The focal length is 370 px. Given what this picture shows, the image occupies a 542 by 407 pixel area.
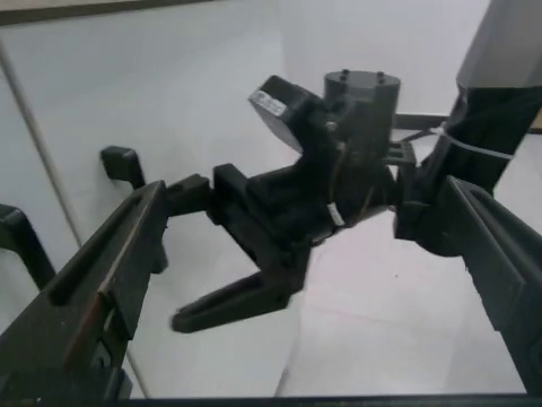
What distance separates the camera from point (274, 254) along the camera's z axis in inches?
9.32

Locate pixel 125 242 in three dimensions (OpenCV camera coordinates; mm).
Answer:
(-37, 10, 96)

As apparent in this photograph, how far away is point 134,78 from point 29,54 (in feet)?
0.29

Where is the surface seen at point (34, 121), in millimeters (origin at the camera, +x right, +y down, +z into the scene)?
(-141, -49, 224)

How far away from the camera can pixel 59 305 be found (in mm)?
79

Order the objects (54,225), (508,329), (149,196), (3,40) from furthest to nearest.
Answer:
(54,225), (3,40), (149,196), (508,329)

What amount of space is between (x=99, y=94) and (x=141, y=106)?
0.04m

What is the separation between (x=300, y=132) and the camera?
0.730ft

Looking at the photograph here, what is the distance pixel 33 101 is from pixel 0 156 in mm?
38

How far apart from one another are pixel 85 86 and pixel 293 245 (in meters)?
0.18

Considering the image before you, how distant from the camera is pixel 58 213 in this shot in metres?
0.25

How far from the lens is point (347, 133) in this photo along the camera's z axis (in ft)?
0.76

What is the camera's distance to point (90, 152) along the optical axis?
26.5 cm

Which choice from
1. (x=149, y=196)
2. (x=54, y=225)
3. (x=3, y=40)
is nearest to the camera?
(x=149, y=196)

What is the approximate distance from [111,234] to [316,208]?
0.16 m

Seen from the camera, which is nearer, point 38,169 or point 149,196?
point 149,196

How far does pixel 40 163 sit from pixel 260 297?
0.525 ft

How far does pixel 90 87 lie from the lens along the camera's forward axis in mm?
259

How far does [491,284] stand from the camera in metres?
0.10

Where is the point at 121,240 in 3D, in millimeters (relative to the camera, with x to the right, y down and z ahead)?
(-39, 10, 97)

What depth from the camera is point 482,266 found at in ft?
0.33

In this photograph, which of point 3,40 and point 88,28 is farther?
point 88,28

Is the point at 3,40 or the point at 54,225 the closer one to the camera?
the point at 3,40
